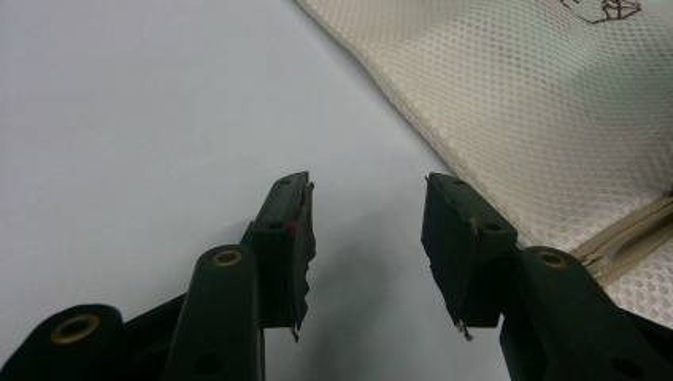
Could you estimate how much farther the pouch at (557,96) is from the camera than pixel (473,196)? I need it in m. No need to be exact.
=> 0.08 meters.
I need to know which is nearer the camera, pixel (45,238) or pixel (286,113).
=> Pixel (45,238).
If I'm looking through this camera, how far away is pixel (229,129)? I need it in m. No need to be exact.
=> 0.16 meters.
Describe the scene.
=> Two dark gripper fingers are held open above a plain, pale surface. On the right lies a cream mesh bag with a beige zip and part of a brown design at the top.
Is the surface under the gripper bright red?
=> No, the surface is a plain pale white or grey.
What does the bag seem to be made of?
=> It seems to be made of a cream-coloured mesh fabric.
